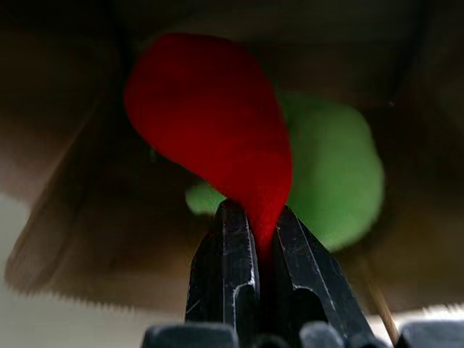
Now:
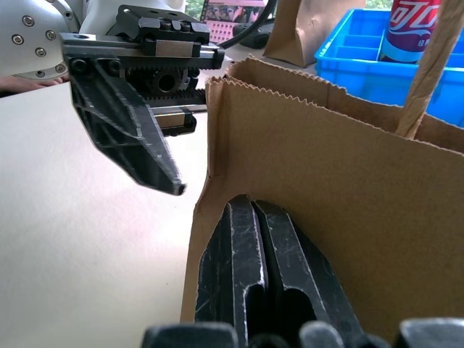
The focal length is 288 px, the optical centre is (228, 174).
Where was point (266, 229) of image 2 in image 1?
on the gripper
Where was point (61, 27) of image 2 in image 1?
out of view
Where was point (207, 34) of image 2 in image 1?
out of view
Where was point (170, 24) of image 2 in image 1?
out of view
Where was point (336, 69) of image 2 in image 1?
out of view
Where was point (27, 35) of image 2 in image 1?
out of view
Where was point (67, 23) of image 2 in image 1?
out of view
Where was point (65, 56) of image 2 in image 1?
out of view
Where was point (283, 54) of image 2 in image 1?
out of view
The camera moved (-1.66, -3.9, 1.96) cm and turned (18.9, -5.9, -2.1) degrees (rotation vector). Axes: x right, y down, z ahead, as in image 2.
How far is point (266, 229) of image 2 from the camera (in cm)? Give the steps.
Match in image 1: it moves with the camera, so can't triangulate
Depth by eye ≈ 7.9 cm
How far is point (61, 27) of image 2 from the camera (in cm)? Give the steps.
Match in image 1: out of view, so can't triangulate
Depth by eye ≈ 17.1 cm
